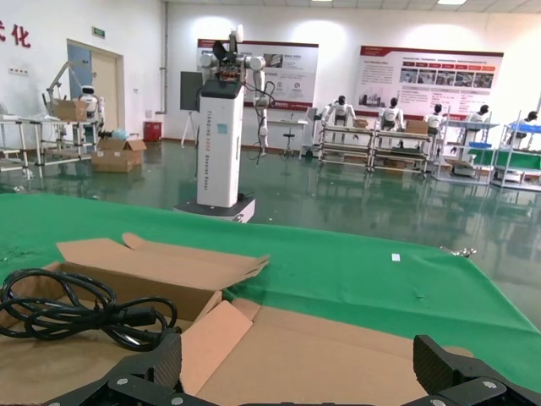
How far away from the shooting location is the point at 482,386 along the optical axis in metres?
0.104

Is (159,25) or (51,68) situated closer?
(51,68)

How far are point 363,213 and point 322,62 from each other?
3.809m

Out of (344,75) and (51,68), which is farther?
(344,75)

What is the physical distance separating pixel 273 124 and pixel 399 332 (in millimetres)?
6336

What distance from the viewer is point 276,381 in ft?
1.127

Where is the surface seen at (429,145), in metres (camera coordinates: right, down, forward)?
(2.692, -1.024, 5.631)

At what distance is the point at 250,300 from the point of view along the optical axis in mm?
497

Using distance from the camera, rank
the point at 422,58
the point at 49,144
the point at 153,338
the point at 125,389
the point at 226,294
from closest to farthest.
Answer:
the point at 125,389, the point at 153,338, the point at 226,294, the point at 49,144, the point at 422,58

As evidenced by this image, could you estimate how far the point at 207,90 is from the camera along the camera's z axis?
2.472 metres

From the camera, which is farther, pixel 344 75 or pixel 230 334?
pixel 344 75

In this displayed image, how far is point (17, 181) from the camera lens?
3.868 metres

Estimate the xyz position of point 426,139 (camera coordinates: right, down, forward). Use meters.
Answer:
(2.566, -1.096, 5.485)

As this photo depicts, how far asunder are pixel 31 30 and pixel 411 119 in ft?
20.439

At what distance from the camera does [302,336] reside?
426 millimetres

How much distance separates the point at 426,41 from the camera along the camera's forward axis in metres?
5.836

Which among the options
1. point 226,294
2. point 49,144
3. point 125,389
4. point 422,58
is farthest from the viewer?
point 422,58

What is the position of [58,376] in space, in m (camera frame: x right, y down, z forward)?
(-0.223, 0.179, 0.341)

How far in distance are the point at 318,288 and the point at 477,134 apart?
610.9cm

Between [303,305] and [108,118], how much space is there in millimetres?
6578

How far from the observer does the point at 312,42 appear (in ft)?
20.263

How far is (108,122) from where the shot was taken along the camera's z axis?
6065mm

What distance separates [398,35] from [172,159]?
4.611 m
